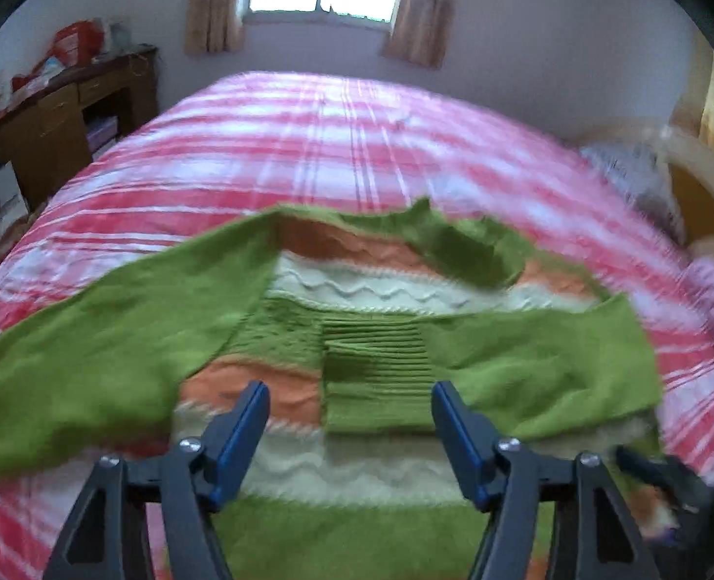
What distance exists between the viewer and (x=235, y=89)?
0.762 m

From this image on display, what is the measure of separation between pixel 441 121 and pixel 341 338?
35.00 inches

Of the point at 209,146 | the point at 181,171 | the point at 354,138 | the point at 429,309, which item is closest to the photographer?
the point at 429,309

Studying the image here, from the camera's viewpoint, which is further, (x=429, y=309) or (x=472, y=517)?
(x=429, y=309)

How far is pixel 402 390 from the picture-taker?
0.170 metres

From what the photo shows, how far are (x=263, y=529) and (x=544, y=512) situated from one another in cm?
17.9

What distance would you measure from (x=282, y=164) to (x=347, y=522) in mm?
399

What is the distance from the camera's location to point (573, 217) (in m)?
0.524

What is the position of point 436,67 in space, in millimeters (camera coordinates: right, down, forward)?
(527, -1474, 1517)

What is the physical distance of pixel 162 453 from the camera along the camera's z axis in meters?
0.123

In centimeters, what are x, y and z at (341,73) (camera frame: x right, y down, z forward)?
(-9.0, -143.0, 158.1)

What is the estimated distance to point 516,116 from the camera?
1.730m

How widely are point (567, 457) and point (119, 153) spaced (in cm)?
70.5

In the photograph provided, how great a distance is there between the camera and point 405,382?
0.584ft

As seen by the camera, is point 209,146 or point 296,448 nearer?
point 296,448

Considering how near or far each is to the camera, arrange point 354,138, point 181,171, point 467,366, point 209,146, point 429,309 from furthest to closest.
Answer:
1. point 354,138
2. point 209,146
3. point 181,171
4. point 429,309
5. point 467,366

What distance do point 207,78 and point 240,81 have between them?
1.039 m

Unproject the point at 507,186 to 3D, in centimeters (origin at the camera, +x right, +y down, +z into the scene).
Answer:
(29.8, -21.0, 51.6)

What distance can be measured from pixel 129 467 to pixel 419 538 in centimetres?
14.2

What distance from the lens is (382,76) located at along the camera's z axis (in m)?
1.607

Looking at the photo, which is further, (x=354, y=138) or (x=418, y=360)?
(x=354, y=138)

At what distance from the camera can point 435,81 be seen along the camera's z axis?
5.281ft

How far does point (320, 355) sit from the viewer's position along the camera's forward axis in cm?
18.3
